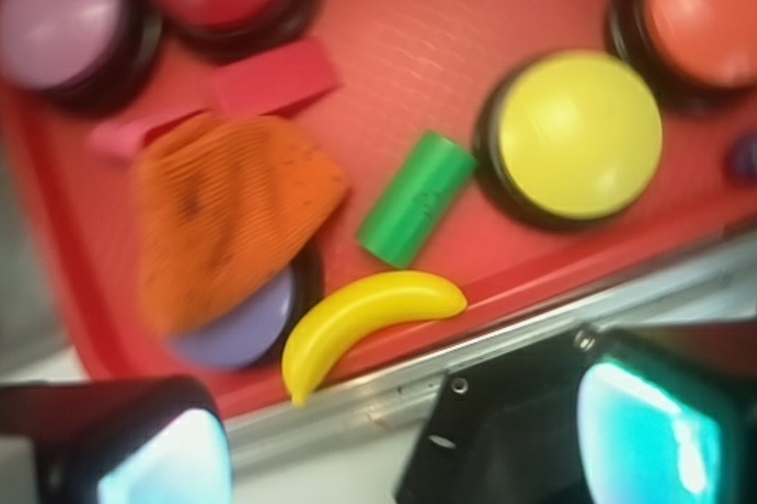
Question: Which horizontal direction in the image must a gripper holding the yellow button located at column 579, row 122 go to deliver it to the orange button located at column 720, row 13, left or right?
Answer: right

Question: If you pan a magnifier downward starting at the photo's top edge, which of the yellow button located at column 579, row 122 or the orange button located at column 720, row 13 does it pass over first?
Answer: the orange button

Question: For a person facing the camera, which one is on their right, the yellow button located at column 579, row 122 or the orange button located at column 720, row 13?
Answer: the yellow button

